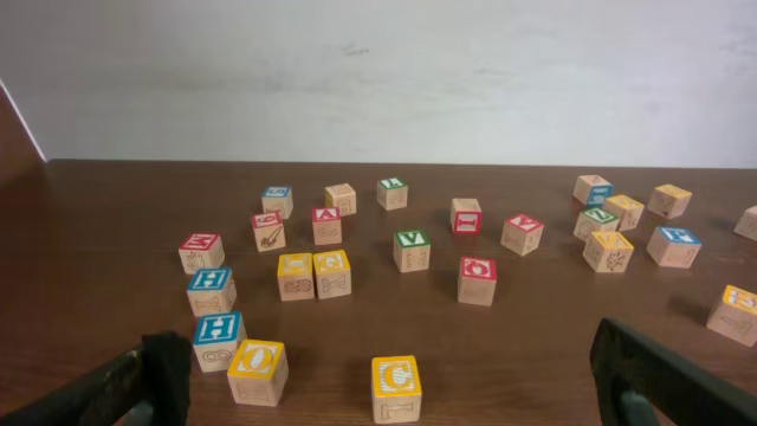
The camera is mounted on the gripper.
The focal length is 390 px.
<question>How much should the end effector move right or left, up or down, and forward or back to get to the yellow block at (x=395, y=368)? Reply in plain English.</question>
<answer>Move the gripper 1.1 centimetres to the right, 12.9 centimetres down and 11.0 centimetres forward.</answer>
